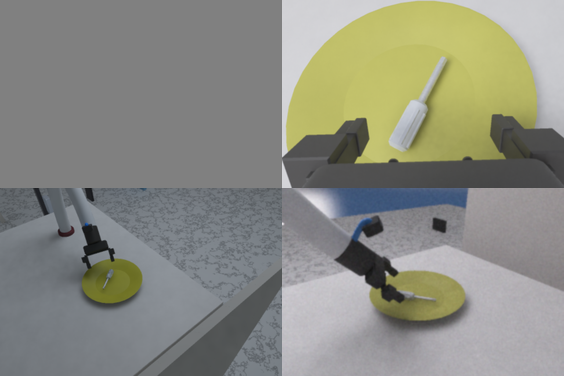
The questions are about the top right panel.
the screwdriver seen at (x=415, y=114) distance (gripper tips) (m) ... 0.051
